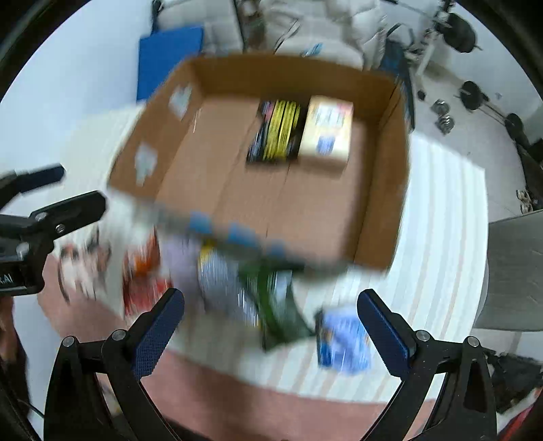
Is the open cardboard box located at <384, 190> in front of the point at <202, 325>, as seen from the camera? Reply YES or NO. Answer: YES
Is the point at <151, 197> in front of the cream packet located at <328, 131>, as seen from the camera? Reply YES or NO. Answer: NO
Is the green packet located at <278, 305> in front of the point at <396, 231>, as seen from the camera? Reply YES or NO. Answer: NO
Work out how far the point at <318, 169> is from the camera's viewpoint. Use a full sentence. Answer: The distance from the camera to the point at <318, 169> is 26.2 cm.
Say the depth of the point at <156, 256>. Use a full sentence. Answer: The depth of the point at <156, 256> is 27.5 cm.
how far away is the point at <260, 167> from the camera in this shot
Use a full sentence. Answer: The camera is separated from the point at <260, 167> by 27.6 cm.
